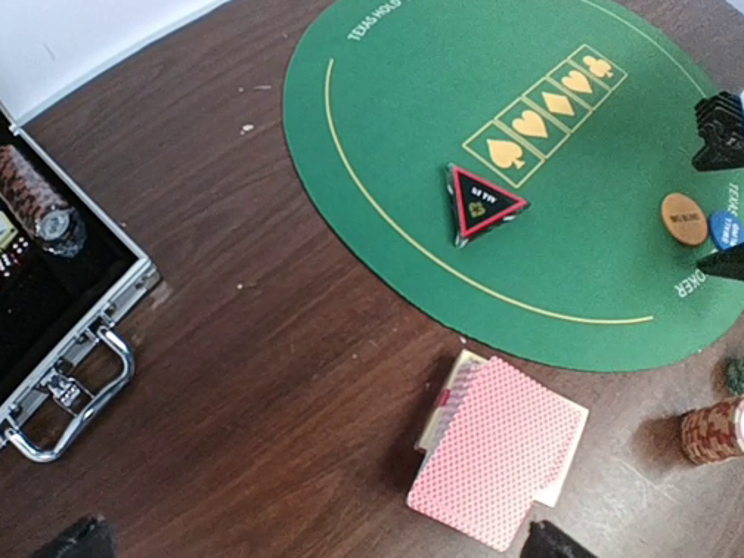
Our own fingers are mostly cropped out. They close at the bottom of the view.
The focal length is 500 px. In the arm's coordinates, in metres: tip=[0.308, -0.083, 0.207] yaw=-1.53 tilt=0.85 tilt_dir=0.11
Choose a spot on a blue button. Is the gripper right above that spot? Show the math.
Blue button: pixel (728, 232)
Spot straight below the gripper: (337, 524)
Gap right in the image ≈ 0.347 m
Gap up in the image ≈ 0.198 m
Image right, in the arm's axes = (cos(yaw), sin(yaw)) = (cos(-1.53), sin(-1.53)) = (0.041, -0.999)
Image up, in the arm's axes = (-sin(yaw), cos(yaw)) = (0.999, 0.041)
Move = gap right × image right + gap up × image up = 0.347 × (0.041, -0.999) + 0.198 × (0.999, 0.041) = (0.212, -0.339) m
Goal = tip + move = (0.308, -0.083) + (0.212, -0.339) = (0.520, -0.422) m
Length of the move = √(0.212² + (-0.339)²) = 0.400 m
Lined up (within 0.02 m)? 0.400 ≥ 0.02, so no
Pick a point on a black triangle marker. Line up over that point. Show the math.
Black triangle marker: pixel (481, 202)
Spot straight below the gripper: (337, 524)
Gap right in the image ≈ 0.106 m
Gap up in the image ≈ 0.211 m
Image right, in the arm's axes = (cos(yaw), sin(yaw)) = (cos(-1.53), sin(-1.53)) = (0.041, -0.999)
Image up, in the arm's axes = (-sin(yaw), cos(yaw)) = (0.999, 0.041)
Move = gap right × image right + gap up × image up = 0.106 × (0.041, -0.999) + 0.211 × (0.999, 0.041) = (0.215, -0.097) m
Goal = tip + move = (0.308, -0.083) + (0.215, -0.097) = (0.523, -0.180) m
Length of the move = √(0.215² + (-0.097)²) = 0.236 m
Already lined up (within 0.02 m)? 0.236 ≥ 0.02, so no
